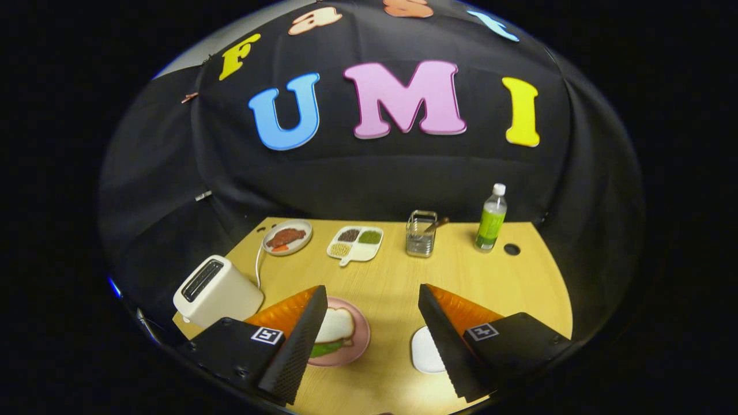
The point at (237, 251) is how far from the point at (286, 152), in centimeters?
About 50.2 cm.

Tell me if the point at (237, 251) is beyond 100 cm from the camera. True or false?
False

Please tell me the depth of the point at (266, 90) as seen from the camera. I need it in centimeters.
The point at (266, 90) sits about 49.1 cm away.

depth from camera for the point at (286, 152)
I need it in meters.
0.650 m.

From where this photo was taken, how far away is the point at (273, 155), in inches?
That's 26.4 in.

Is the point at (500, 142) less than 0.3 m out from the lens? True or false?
False

